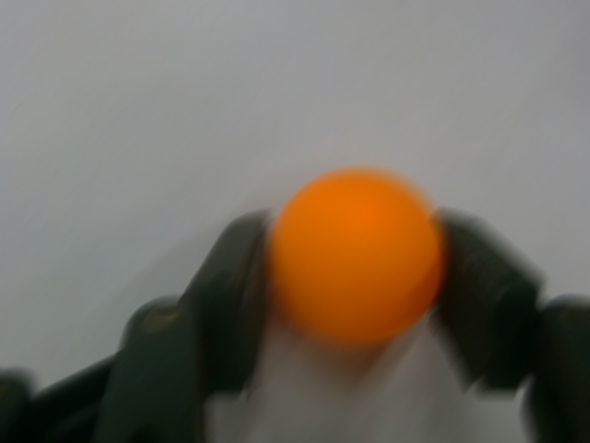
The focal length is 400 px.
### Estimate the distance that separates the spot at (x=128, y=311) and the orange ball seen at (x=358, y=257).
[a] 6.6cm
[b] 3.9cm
a

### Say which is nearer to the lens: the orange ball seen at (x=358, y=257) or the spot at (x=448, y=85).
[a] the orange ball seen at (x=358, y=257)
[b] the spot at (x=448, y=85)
a

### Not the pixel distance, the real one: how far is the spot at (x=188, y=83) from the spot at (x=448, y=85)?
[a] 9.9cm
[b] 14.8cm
a

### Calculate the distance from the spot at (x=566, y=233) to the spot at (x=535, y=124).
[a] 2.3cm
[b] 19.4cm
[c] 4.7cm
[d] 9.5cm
c

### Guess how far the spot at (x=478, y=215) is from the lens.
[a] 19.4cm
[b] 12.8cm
b

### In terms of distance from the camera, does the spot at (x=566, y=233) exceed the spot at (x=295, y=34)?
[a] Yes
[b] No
b

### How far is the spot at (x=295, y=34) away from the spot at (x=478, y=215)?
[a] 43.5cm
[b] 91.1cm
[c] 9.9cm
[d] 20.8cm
c

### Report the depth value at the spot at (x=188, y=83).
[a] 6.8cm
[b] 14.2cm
b

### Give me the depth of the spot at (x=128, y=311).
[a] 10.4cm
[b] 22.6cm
a

